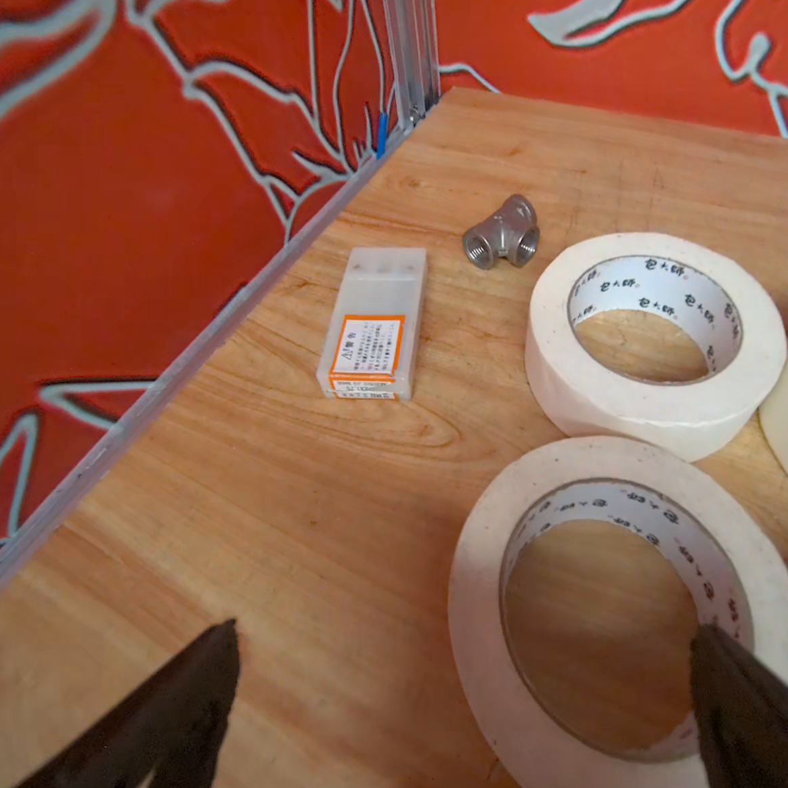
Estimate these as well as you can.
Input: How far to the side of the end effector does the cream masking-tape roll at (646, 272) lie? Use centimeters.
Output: 10.4 centimeters right, approximately.
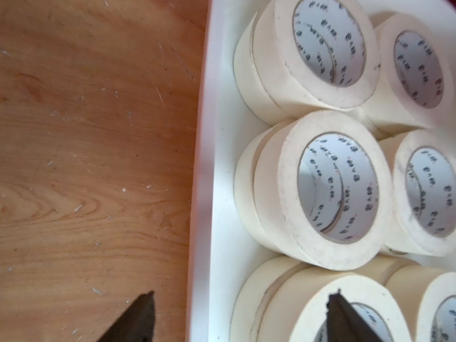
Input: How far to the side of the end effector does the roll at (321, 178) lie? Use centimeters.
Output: 8.2 centimeters right, approximately.
